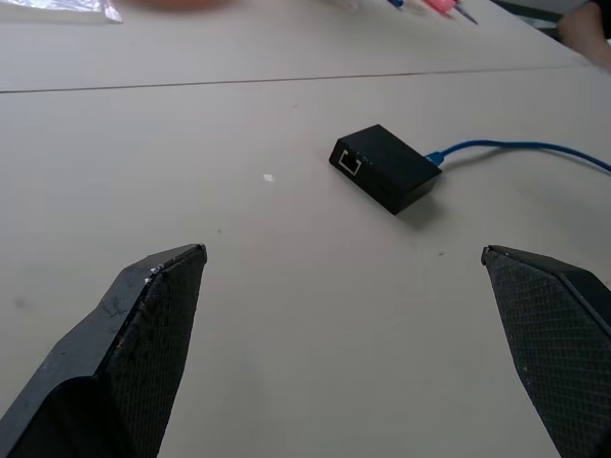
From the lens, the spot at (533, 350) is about 79 millimetres away.
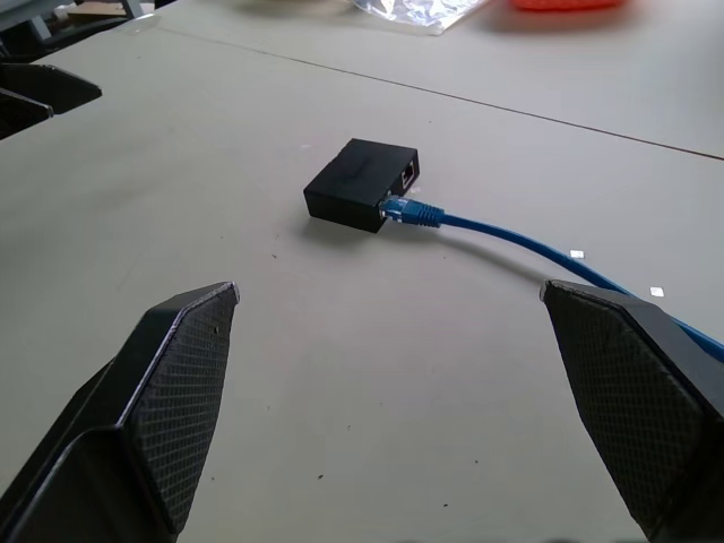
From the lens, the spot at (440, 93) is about 318 millimetres away.
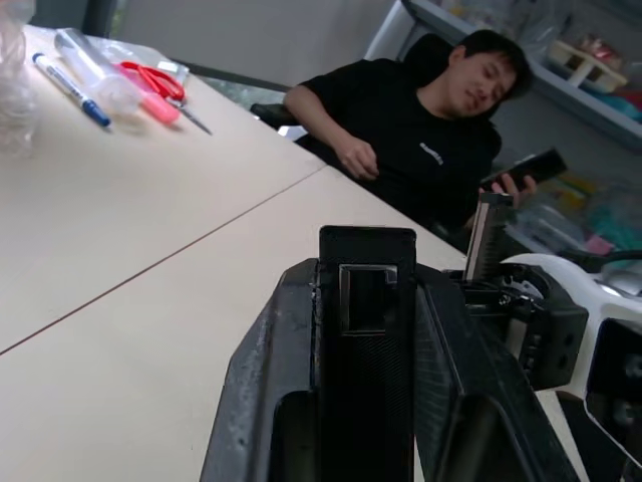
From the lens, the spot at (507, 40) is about 945 millimetres away.
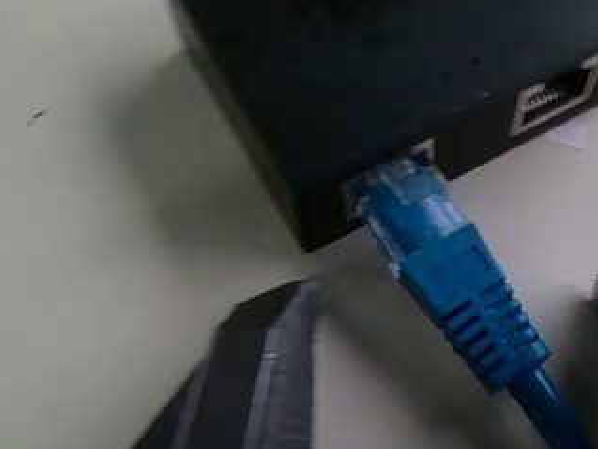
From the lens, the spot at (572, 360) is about 94 millimetres away.
